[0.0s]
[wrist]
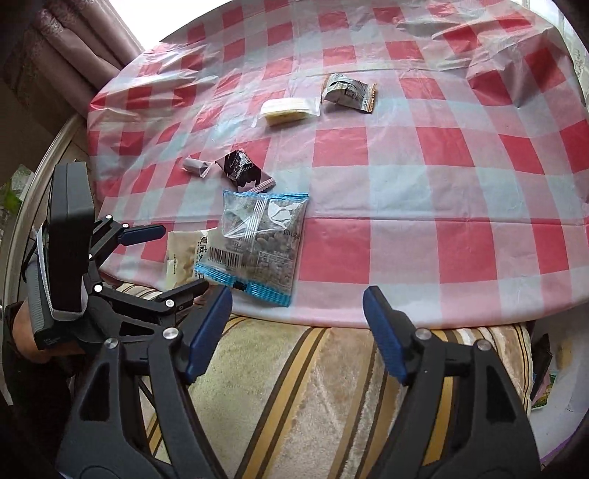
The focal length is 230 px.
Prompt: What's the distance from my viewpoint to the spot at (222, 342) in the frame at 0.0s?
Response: Measured from the camera, the spot at (222, 342) in the frame at 0.0s is 13.7 cm away.

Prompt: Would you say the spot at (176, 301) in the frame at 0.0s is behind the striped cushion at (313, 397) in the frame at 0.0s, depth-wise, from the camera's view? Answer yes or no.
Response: yes

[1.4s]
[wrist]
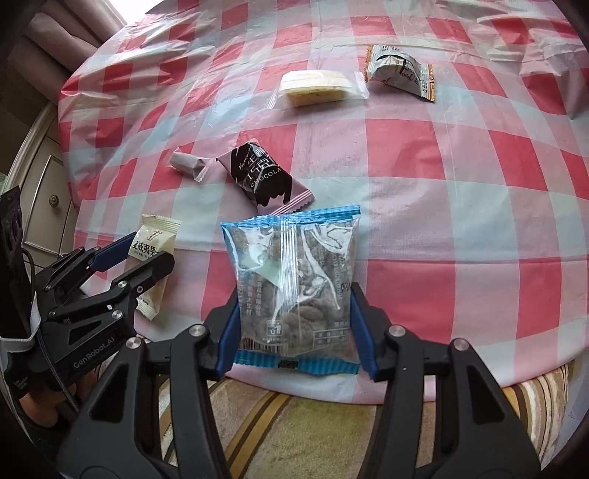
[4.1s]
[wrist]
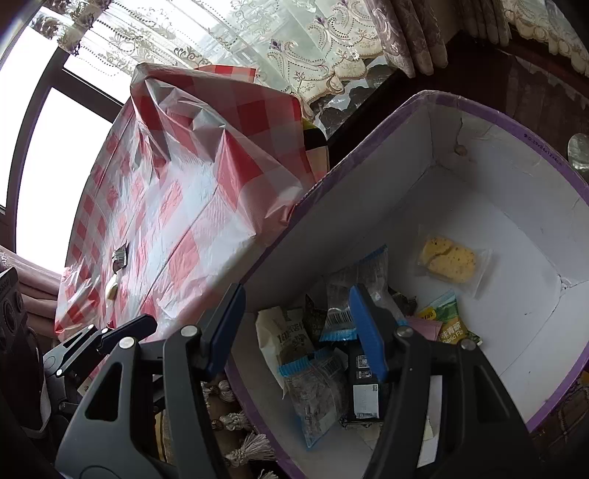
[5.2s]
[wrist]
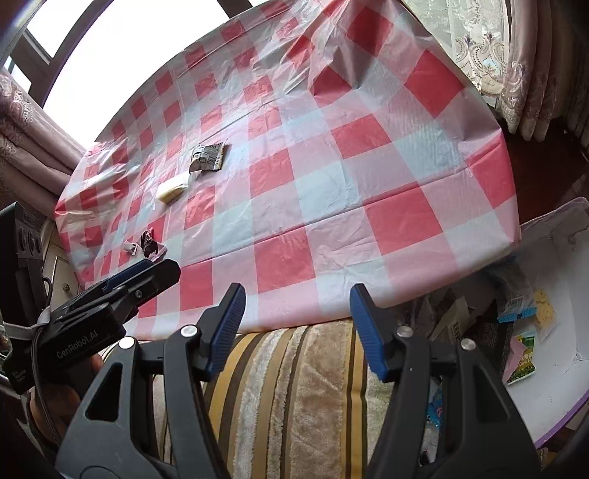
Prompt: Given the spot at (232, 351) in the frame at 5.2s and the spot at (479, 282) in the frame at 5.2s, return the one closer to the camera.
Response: Of the spot at (232, 351) in the frame at 5.2s and the spot at (479, 282) in the frame at 5.2s, the lower depth value goes to the spot at (232, 351) in the frame at 5.2s.

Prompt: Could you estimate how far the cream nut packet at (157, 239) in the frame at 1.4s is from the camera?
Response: The scene depth at the cream nut packet at (157, 239) in the frame at 1.4s is 15.2 cm.

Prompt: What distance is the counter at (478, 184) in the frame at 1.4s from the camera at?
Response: Measured from the camera, the counter at (478, 184) in the frame at 1.4s is 12.1 cm away.

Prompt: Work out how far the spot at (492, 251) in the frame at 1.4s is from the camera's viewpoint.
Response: The spot at (492, 251) in the frame at 1.4s sits 10.7 cm from the camera.

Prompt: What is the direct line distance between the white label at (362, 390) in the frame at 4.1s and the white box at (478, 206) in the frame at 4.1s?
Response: Between the white label at (362, 390) in the frame at 4.1s and the white box at (478, 206) in the frame at 4.1s, the distance is 23.1 cm.

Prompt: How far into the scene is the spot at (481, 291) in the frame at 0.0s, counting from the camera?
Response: Along the camera's viewing axis, the spot at (481, 291) in the frame at 0.0s is 12.9 cm out.

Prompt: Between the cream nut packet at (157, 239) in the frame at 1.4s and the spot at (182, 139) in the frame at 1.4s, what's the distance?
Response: The actual distance between the cream nut packet at (157, 239) in the frame at 1.4s and the spot at (182, 139) in the frame at 1.4s is close to 13.2 cm.

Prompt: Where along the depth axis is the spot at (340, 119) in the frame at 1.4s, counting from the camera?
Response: The camera sees the spot at (340, 119) in the frame at 1.4s at a depth of 16.7 cm.

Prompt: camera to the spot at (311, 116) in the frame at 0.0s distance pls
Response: Along the camera's viewing axis, the spot at (311, 116) in the frame at 0.0s is 25.4 cm out.

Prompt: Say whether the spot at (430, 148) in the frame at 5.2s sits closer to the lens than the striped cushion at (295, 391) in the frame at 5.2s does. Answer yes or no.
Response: no

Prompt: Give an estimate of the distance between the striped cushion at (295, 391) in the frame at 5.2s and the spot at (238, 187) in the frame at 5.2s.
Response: The striped cushion at (295, 391) in the frame at 5.2s and the spot at (238, 187) in the frame at 5.2s are 23.2 cm apart.

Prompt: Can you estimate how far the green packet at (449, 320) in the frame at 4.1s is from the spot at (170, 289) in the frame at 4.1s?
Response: As the crow flies, the spot at (170, 289) in the frame at 4.1s to the green packet at (449, 320) in the frame at 4.1s is 28.8 cm.

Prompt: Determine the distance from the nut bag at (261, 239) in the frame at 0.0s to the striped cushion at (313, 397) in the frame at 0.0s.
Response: The actual distance between the nut bag at (261, 239) in the frame at 0.0s and the striped cushion at (313, 397) in the frame at 0.0s is close to 11.8 cm.

